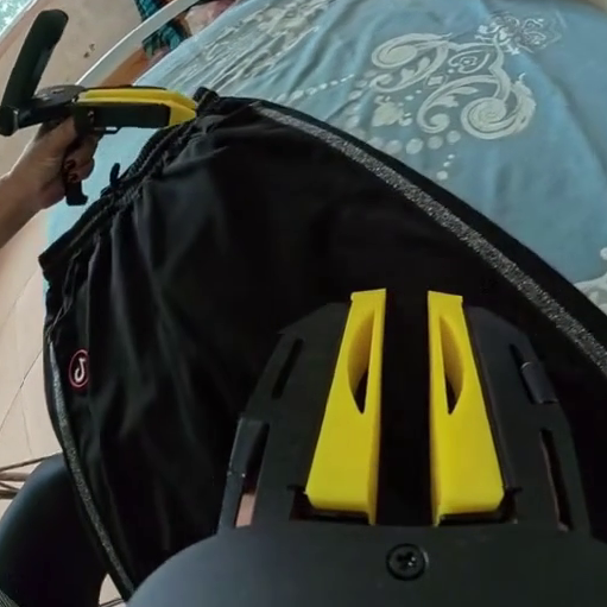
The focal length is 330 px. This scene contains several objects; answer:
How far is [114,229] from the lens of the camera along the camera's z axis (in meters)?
0.381

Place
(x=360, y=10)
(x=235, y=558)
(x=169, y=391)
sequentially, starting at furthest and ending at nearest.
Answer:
(x=360, y=10) → (x=169, y=391) → (x=235, y=558)

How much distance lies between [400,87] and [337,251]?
0.208 meters

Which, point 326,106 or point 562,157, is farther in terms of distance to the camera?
point 326,106

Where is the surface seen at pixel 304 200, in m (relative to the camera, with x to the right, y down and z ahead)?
(-0.002, -0.087, 0.282)

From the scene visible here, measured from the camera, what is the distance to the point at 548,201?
0.208m

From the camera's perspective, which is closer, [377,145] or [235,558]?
[235,558]

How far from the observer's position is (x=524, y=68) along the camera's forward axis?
25.1 centimetres

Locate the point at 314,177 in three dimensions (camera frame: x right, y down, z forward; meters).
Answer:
(0.005, -0.109, 0.283)

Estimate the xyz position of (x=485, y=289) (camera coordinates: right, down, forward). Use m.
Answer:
(0.121, -0.010, 0.201)

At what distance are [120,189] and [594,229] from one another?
0.525m

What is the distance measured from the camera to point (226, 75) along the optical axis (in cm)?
44.7

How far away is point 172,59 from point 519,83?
0.633m

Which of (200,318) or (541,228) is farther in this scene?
(200,318)

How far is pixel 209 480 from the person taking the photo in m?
0.246

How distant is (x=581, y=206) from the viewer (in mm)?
194

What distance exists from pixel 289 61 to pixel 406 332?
16.05 inches

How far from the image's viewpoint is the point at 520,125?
0.235 metres

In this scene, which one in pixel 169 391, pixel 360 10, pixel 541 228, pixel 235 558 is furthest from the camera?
pixel 360 10

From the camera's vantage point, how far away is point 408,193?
23.8 centimetres

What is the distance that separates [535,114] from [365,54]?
226 mm

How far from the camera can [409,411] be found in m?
0.201

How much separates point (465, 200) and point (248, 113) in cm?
24.8
